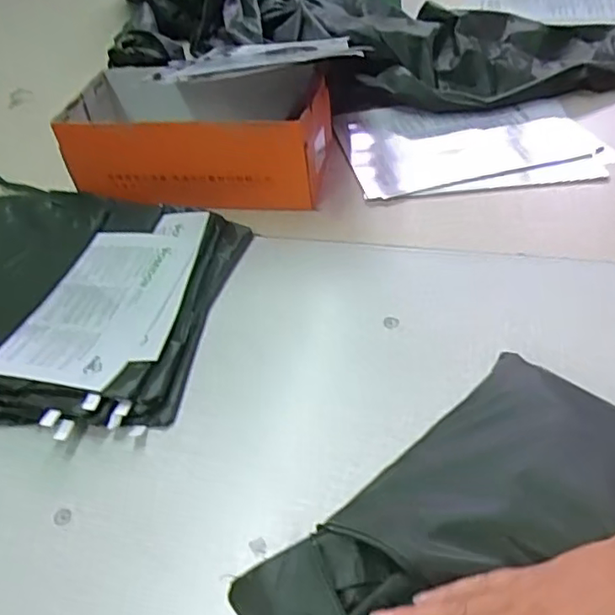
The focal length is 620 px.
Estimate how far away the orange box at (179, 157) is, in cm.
75.4
